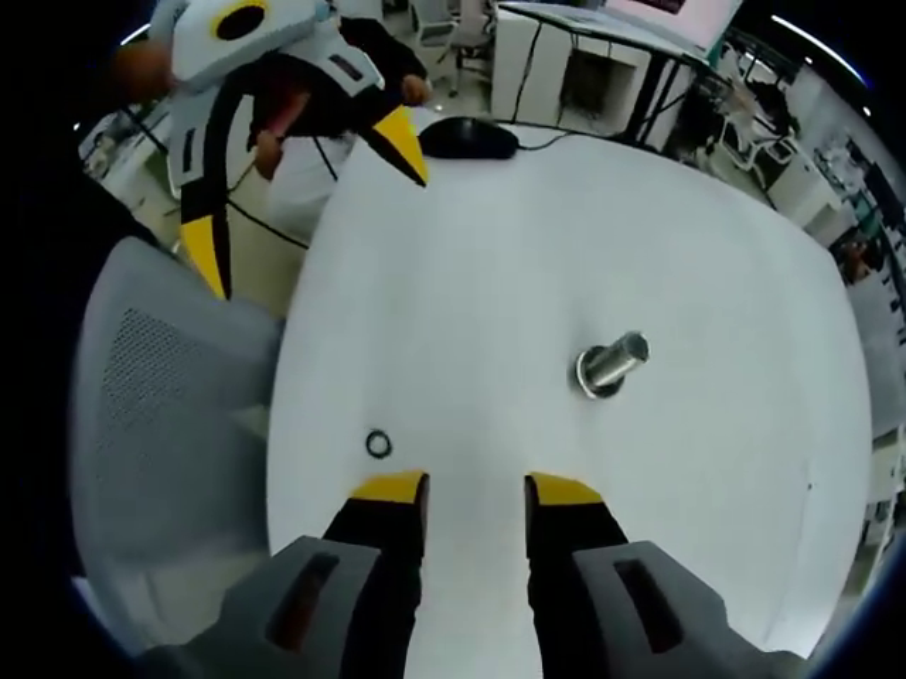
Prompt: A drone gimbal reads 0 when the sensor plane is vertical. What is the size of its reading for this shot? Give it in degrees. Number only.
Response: 69

